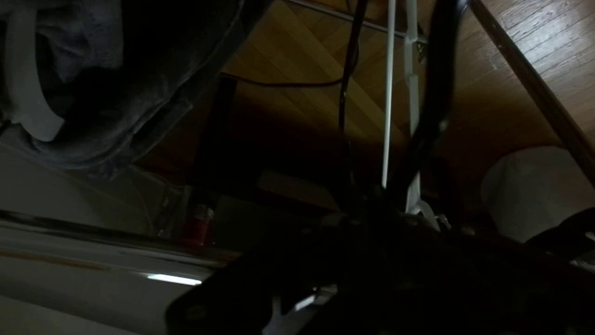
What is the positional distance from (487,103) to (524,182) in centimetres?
30.3

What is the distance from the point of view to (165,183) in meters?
1.44

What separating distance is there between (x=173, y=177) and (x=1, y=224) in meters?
1.32

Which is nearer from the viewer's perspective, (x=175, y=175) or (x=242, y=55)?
(x=242, y=55)

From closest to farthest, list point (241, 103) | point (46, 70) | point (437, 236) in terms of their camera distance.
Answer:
point (437, 236)
point (46, 70)
point (241, 103)

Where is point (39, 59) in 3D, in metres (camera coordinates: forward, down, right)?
(0.243, -0.078, -0.185)

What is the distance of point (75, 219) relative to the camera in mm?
1113

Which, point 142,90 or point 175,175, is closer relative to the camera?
point 142,90

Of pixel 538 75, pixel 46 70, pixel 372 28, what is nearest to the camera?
pixel 46 70

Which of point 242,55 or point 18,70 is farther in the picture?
point 242,55

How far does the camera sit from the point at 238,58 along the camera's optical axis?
3.313 ft

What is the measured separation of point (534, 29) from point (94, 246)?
1150 millimetres

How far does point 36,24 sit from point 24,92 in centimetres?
4.2

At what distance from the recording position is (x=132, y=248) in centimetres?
18.1

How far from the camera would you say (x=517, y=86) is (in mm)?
1065

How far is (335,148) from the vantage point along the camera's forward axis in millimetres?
1260

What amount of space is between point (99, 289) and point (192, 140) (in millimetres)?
566

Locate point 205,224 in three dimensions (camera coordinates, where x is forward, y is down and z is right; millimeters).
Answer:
(784, 129, -217)

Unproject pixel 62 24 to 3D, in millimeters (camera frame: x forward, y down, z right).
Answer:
(225, -95, -157)

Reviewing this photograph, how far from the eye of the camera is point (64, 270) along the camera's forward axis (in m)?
1.01

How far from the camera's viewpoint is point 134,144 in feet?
1.38

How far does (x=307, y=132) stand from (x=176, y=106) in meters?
0.76

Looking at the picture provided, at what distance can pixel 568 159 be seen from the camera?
117.3 cm
